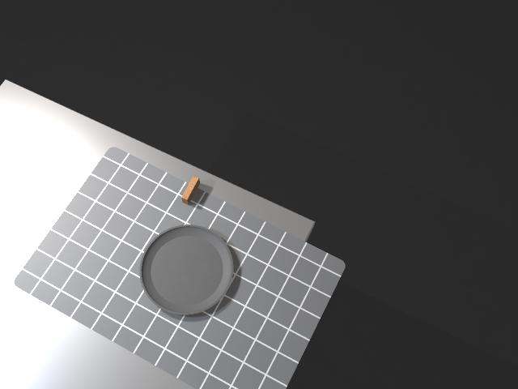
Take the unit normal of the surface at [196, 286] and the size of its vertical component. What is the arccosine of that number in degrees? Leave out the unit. 0
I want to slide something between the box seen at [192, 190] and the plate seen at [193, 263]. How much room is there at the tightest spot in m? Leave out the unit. 0.047
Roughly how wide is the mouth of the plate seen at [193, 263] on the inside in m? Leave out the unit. 0.173
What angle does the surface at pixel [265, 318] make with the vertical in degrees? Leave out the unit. 90
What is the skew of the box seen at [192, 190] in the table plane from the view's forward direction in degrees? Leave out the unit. 22
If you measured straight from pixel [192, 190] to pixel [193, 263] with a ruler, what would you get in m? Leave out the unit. 0.147
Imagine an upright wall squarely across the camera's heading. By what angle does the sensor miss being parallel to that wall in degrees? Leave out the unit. 66
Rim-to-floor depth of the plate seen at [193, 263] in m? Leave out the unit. 0.010
